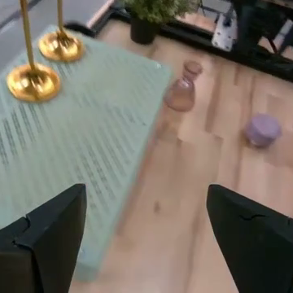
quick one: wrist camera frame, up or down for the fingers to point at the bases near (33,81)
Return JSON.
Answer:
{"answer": "up"}
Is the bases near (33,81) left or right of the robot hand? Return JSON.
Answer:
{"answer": "left"}
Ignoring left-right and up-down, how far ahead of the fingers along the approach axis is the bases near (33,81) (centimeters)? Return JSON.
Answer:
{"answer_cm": 25.1}
